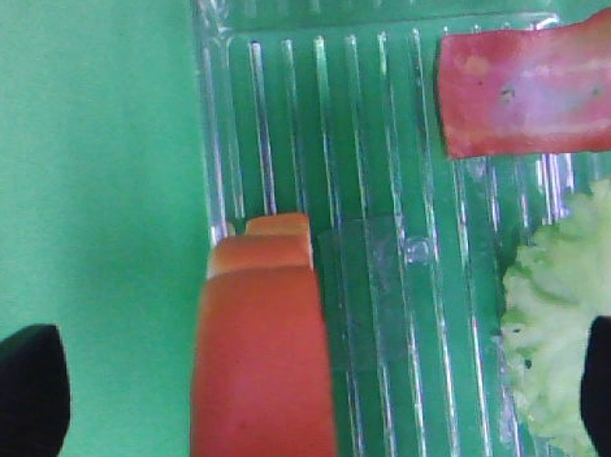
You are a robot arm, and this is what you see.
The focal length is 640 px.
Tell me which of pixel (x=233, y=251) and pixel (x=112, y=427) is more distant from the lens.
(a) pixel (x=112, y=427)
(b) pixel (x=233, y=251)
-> a
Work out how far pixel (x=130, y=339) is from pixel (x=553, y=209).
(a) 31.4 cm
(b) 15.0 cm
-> b
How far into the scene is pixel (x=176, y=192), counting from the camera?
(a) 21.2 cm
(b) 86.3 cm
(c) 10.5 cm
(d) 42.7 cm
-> a
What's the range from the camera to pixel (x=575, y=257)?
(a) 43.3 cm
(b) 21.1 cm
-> b
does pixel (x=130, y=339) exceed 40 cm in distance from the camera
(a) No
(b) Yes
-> a
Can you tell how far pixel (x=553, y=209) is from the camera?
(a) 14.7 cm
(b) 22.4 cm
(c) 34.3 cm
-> b
